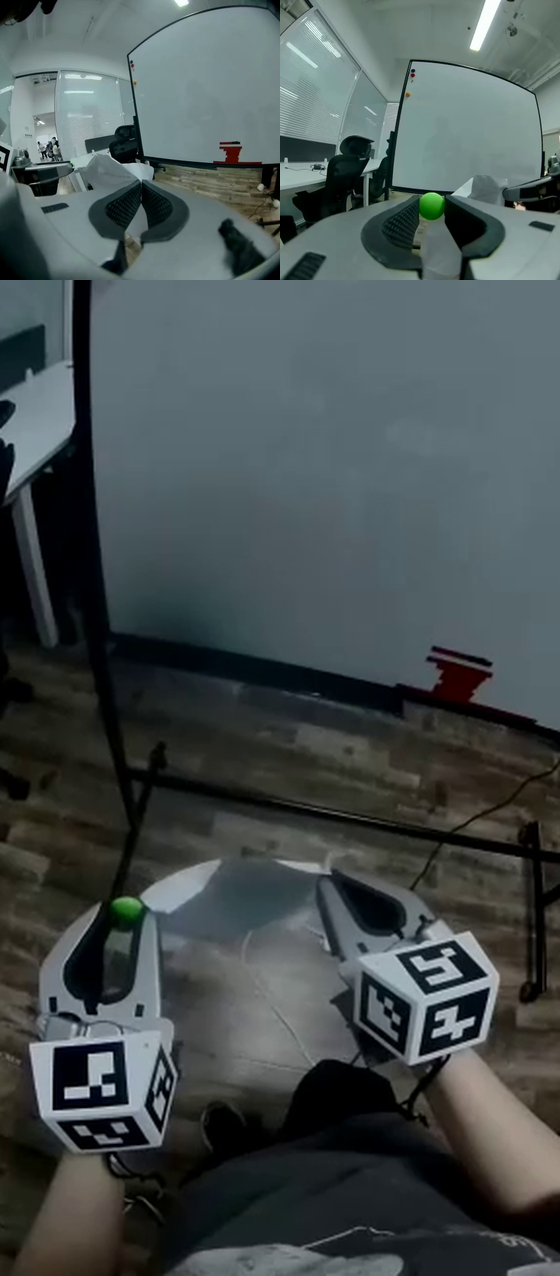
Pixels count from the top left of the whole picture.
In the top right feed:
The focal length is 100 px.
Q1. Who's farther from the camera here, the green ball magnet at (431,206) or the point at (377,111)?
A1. The point at (377,111).

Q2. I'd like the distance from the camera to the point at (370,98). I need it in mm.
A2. About 2068 mm.

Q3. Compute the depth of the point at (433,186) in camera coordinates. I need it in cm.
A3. About 51.4 cm.

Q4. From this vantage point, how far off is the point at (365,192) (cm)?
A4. About 120.2 cm.

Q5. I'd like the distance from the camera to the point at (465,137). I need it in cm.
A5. About 54.4 cm.

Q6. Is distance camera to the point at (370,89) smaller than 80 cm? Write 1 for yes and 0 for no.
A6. 0

